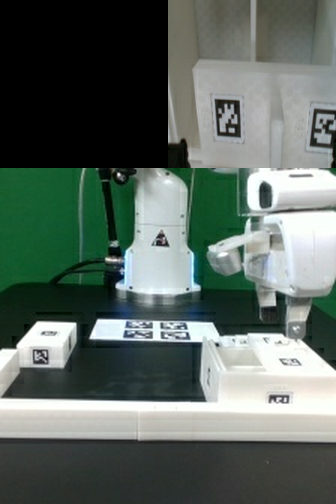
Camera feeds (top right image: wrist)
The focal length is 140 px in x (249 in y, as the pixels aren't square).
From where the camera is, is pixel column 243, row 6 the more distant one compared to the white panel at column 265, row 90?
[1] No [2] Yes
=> [2] Yes
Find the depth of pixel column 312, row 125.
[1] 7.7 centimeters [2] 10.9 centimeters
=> [2] 10.9 centimeters
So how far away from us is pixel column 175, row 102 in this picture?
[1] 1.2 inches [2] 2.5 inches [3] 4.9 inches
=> [3] 4.9 inches
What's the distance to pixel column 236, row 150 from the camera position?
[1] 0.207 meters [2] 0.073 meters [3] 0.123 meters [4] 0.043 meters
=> [3] 0.123 meters
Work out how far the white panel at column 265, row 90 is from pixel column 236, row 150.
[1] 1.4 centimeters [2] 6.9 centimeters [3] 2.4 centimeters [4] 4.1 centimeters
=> [4] 4.1 centimeters
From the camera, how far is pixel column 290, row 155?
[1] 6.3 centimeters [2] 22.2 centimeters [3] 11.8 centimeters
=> [3] 11.8 centimeters
